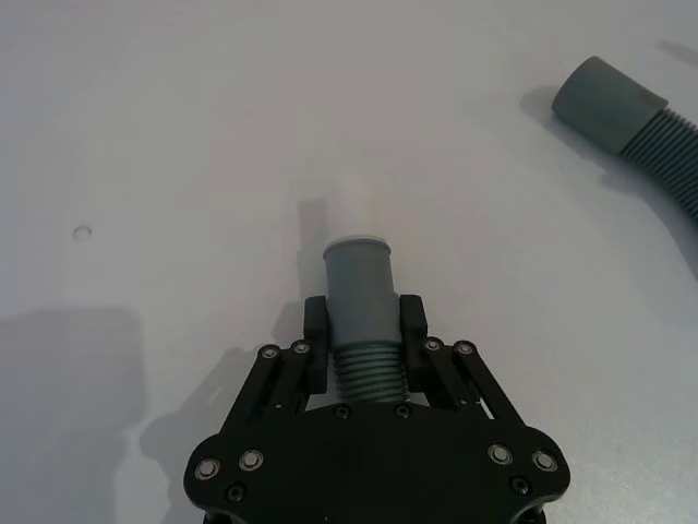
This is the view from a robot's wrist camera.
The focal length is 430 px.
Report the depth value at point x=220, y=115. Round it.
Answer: about 0.23 metres
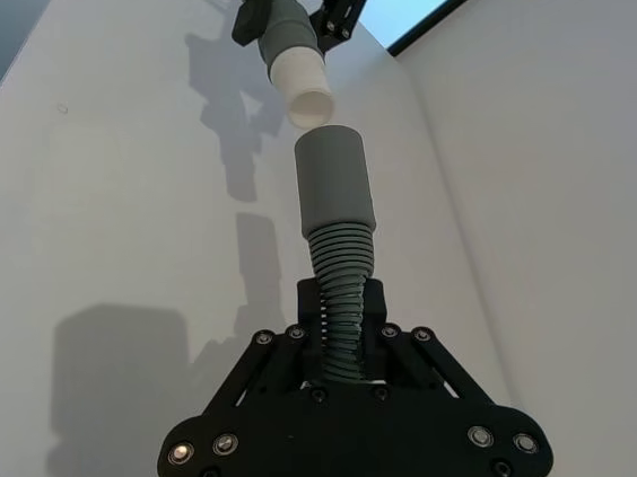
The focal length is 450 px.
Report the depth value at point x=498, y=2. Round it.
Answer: about 0.73 metres
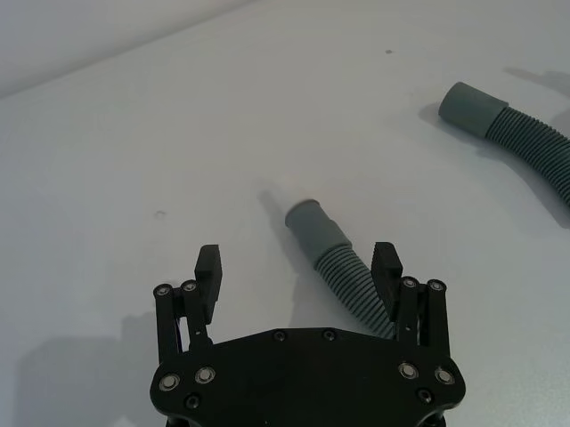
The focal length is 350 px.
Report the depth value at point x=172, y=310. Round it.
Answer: about 0.14 metres
